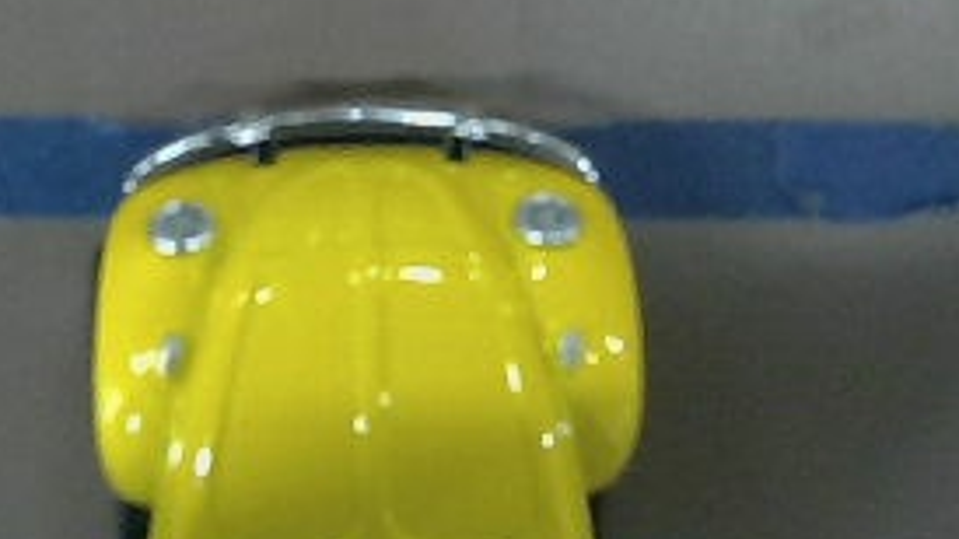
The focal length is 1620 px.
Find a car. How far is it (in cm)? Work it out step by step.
Position in the image: (372, 302)
Edge pixels: (141, 512), (593, 512)
Span in pixels = 593 − 141 = 452 px
True span ≈ 3.9 cm
Distance from the camera = focal length × true span ÷ span in pixels = 1620 × 3.9 ÷ 452 = 14.0 cm
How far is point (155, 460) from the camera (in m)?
0.145
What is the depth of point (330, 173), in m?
0.150
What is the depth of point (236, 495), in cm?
13.7
